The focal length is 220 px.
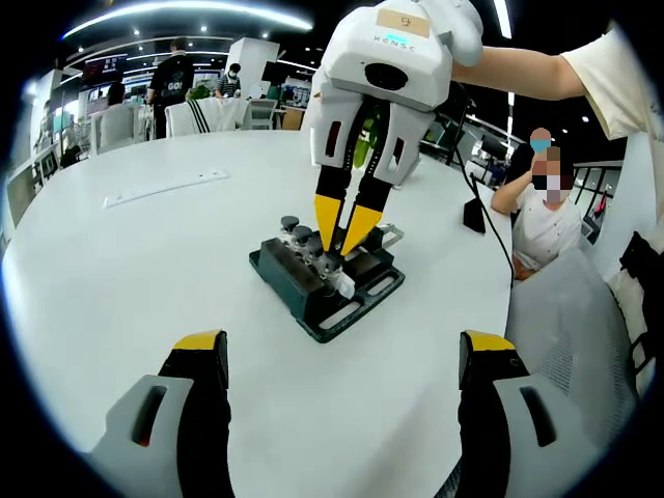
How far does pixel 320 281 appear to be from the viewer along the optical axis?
0.597ft

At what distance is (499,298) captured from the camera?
293 mm

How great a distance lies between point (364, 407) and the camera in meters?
0.134

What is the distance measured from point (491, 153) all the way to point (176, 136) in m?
4.043

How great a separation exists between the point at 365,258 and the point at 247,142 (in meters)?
0.667

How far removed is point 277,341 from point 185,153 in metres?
0.634

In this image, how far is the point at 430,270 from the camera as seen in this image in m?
0.311

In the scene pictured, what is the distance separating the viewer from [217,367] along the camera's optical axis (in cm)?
7.0

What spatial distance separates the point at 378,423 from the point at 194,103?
42.72 inches

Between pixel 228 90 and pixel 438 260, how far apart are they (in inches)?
123.92

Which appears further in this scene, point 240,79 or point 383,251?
point 240,79

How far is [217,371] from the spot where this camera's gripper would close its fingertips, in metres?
0.072

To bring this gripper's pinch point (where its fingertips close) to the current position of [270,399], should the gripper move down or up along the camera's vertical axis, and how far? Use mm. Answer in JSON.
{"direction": "down", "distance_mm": 55}

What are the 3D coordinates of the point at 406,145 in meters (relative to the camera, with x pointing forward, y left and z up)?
(0.137, -0.046, 0.069)

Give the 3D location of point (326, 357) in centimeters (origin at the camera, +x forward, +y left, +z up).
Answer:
(16.7, 1.2, -9.6)

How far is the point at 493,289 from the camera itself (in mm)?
308

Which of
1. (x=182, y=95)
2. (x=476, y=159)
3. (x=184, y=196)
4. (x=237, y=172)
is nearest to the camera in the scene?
(x=184, y=196)

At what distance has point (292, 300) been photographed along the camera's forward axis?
0.187m

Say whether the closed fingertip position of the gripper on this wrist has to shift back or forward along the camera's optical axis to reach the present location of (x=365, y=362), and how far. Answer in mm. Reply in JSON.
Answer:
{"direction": "forward", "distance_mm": 54}

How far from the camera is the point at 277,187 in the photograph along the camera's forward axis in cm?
42.2

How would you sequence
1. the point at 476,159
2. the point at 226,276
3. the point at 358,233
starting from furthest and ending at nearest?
the point at 476,159
the point at 226,276
the point at 358,233

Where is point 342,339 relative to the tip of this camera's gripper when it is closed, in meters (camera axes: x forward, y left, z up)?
(0.069, 0.001, -0.028)

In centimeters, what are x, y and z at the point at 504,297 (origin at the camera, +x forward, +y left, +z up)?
(29.8, -29.0, -9.4)

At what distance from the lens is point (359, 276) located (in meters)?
0.231

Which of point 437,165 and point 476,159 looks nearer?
point 437,165

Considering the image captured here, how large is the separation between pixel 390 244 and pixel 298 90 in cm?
465.2

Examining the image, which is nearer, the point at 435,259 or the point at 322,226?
the point at 322,226
